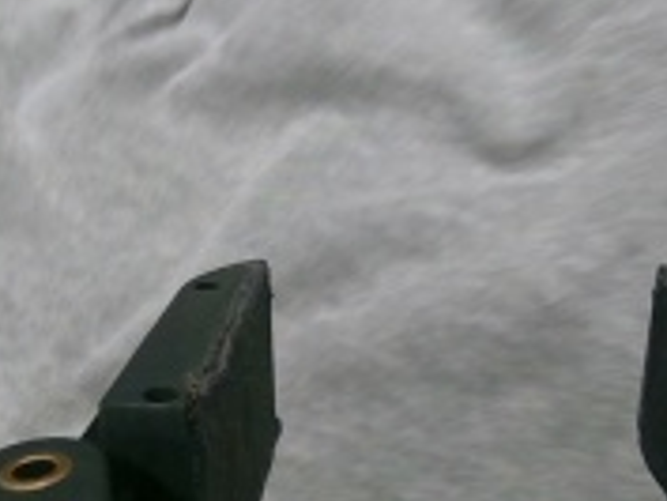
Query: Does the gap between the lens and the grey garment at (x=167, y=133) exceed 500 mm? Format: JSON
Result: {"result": false}
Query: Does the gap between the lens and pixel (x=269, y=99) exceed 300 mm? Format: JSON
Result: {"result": false}
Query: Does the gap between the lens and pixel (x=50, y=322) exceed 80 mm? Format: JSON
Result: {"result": true}
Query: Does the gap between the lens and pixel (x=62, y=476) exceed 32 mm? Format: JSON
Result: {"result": true}
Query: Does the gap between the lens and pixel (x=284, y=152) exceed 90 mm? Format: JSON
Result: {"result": true}
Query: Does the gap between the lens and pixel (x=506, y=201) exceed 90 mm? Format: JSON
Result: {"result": true}
